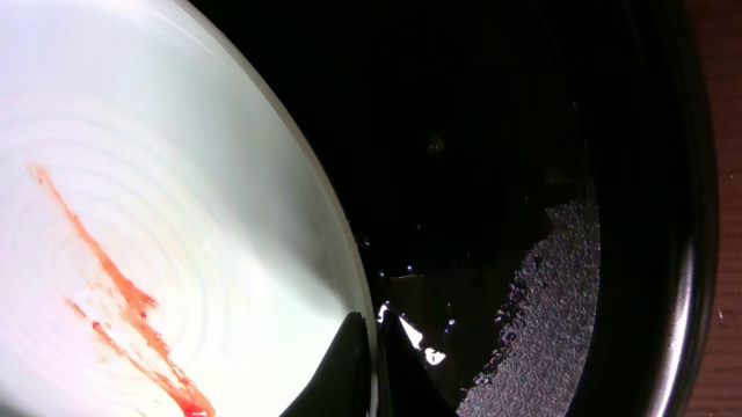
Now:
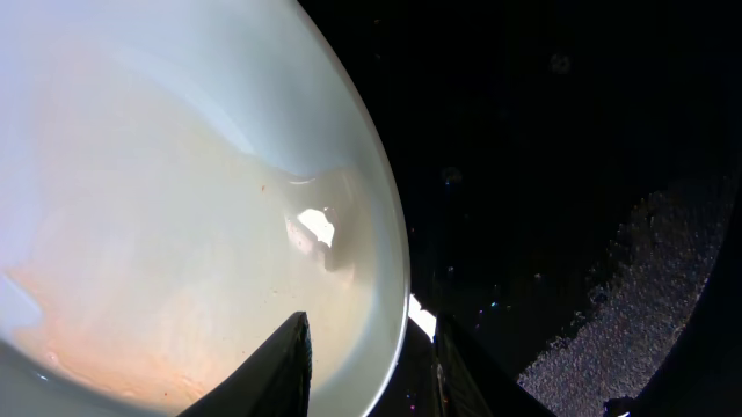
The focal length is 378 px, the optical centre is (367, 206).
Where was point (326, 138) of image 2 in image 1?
[251, 216]
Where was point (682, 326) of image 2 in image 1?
[584, 355]
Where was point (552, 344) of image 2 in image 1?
[477, 381]
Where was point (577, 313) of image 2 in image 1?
[493, 351]
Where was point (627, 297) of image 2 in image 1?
[533, 333]
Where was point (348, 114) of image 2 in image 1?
[267, 195]
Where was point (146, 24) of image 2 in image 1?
[89, 132]
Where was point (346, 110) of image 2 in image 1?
[265, 192]
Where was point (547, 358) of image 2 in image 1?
[476, 394]
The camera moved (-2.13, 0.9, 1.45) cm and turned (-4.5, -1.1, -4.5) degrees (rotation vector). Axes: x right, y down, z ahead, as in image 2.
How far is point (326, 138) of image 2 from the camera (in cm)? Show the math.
Match in image 1: (251, 216)
Lens distortion: small
With the camera's turn undone = (251, 216) rotated by (4.5, 1.1, 4.5) degrees = (259, 178)
Shift in x = 259 - 326 = -67 px
Pixels from centre = 259 - 367 = -108 px
Depth = (focal length * move right - pixels from centre * move ahead) / shift = (378 * (-2.13) - (-108) * 1.45) / (-67) = (-805.14 - (-156.6)) / (-67) = -648.54 / (-67) = 9.7 cm
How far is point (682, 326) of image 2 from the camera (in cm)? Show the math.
Match in image 1: (584, 355)
Lens distortion: small
With the camera's turn undone = (584, 355) rotated by (4.5, 1.1, 4.5) degrees = (576, 339)
Shift in x = 576 - 682 = -106 px
Pixels from centre = 576 - 367 = 209 px
Depth = (focal length * move right - pixels from centre * move ahead) / shift = (378 * (-2.13) - 209 * 1.45) / (-106) = (-805.14 - 303.05) / (-106) = -1108.19 / (-106) = 10.5 cm
